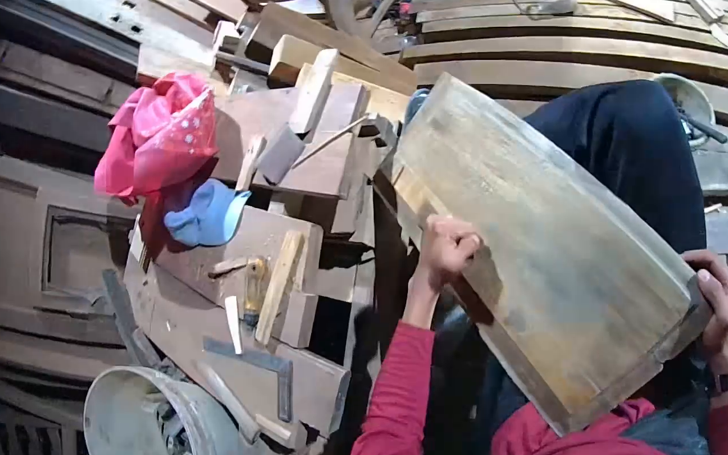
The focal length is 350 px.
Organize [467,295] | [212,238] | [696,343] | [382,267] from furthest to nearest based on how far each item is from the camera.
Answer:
[382,267], [212,238], [467,295], [696,343]

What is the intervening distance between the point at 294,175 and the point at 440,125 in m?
0.28

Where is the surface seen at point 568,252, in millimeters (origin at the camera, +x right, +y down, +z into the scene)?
(247, 32, 372)

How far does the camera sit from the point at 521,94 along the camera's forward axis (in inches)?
46.25

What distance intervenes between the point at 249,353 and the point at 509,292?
47.5 centimetres

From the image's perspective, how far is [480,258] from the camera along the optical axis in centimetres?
48.6

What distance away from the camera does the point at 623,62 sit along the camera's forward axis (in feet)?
3.02

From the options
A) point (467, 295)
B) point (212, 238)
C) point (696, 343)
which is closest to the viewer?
point (696, 343)

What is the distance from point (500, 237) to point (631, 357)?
0.24 meters

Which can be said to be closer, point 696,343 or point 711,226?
point 696,343

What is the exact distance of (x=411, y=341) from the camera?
475mm

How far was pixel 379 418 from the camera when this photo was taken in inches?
17.22

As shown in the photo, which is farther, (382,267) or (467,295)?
(382,267)

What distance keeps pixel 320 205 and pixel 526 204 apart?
431mm

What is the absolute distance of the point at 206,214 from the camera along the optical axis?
0.72m

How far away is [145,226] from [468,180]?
3.022 feet

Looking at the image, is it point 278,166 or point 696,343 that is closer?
point 696,343

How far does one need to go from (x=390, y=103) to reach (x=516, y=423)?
912 millimetres

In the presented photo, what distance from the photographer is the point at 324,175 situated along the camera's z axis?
0.61m

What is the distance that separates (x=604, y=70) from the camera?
3.180 feet

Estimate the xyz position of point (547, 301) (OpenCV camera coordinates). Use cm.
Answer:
(22.7, 9.5, 38.9)

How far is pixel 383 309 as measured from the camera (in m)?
0.80

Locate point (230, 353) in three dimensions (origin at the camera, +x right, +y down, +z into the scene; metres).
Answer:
(-0.274, 0.248, 0.633)
